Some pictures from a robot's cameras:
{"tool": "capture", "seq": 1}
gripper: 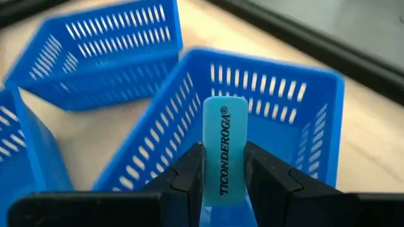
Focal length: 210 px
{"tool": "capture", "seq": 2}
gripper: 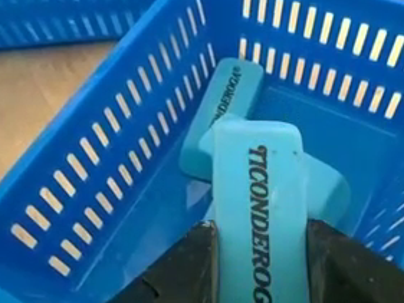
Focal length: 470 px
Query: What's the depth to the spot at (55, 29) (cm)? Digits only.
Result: 23.1
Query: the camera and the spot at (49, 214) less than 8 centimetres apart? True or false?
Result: False
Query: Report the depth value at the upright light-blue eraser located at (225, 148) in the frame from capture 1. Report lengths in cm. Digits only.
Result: 9.4
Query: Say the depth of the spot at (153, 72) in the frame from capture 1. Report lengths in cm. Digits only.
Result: 18.1
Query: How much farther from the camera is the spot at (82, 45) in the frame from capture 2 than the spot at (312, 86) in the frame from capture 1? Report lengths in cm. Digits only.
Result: 10.6
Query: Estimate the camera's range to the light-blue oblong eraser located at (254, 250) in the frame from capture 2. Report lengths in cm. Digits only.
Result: 9.9
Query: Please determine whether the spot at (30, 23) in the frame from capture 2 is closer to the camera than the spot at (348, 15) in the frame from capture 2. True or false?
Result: False
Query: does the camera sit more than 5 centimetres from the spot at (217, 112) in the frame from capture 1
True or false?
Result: True
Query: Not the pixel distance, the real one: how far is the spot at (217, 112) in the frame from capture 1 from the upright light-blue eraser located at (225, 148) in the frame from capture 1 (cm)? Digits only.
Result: 1.7
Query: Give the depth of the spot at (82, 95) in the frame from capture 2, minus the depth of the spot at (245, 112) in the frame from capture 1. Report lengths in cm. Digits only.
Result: 5.7
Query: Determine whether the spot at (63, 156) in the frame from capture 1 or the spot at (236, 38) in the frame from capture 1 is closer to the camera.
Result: spot at (63, 156) in the frame from capture 1
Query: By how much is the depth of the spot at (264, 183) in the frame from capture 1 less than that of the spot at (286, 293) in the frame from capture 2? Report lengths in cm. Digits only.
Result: 2.1
